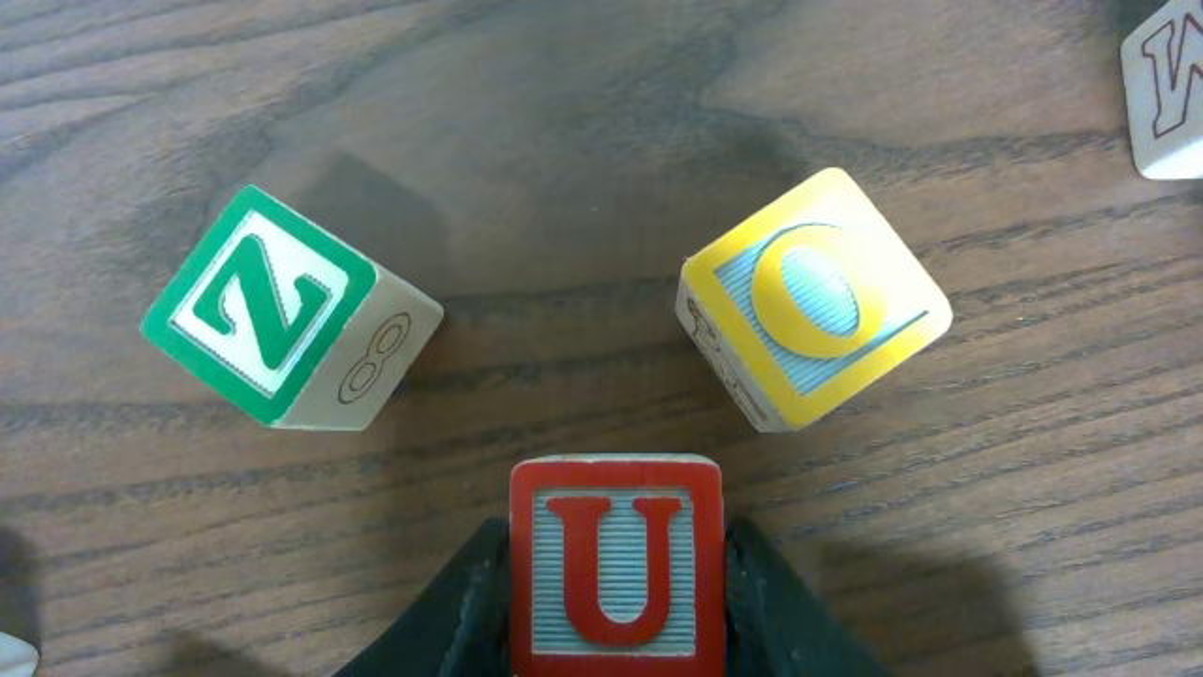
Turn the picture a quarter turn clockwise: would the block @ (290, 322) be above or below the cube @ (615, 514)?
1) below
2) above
2
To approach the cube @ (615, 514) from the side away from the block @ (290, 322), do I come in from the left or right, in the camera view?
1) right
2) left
1
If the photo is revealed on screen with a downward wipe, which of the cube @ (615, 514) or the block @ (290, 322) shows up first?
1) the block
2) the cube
1
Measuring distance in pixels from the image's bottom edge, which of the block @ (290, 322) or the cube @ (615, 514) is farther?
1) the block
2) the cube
1
